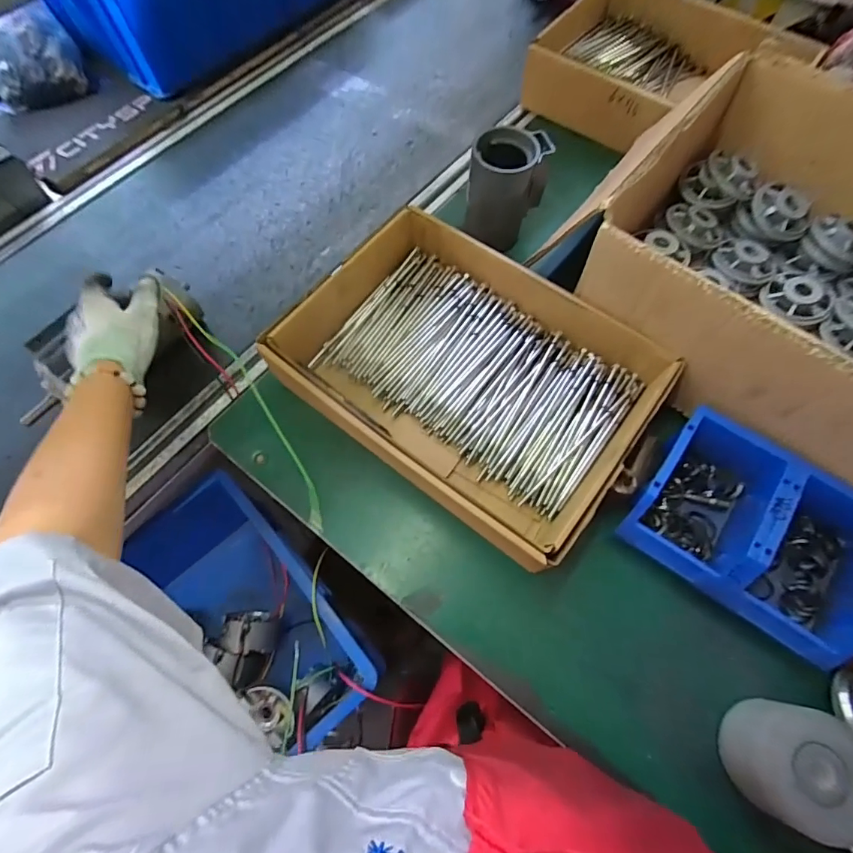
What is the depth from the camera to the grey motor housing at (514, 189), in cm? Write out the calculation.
Edges: (523, 129), (490, 248)
Physical size parallel to the image plane ≈ 16.4 cm
Size in pixels = √((523 - 490)² + (248 - 129)²) = 123 px
Focal length ≈ 460 px
Depth = focal length · physical size / size in pixels = 460 · 16.4 / 123 = 61.3 cm
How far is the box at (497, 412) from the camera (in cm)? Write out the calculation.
Edges: (335, 269), (616, 479)
Physical size parallel to the image plane ≈ 40.1 cm
Size in pixels = √((616 - 335)² + (479 - 269)²) = 351 px
Depth = focal length · physical size / size in pixels = 460 · 40.1 / 351 = 52.6 cm
